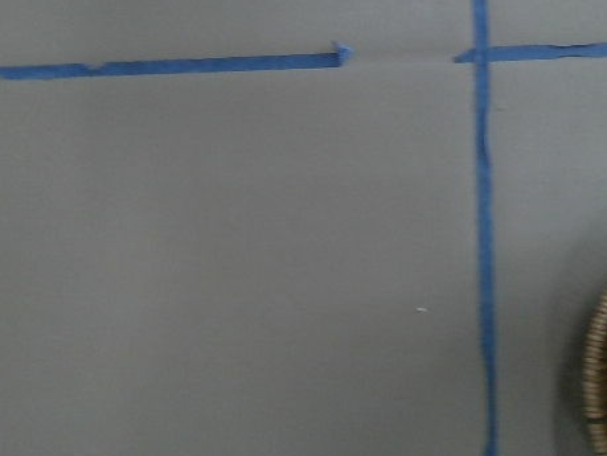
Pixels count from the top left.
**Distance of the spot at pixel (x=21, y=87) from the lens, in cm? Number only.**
42.6

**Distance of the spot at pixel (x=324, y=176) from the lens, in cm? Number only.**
40.6

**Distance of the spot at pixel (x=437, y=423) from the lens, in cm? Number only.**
39.0

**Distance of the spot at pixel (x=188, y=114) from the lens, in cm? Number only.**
41.6

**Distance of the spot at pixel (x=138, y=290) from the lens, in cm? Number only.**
41.0

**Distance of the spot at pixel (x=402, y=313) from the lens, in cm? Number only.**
39.6

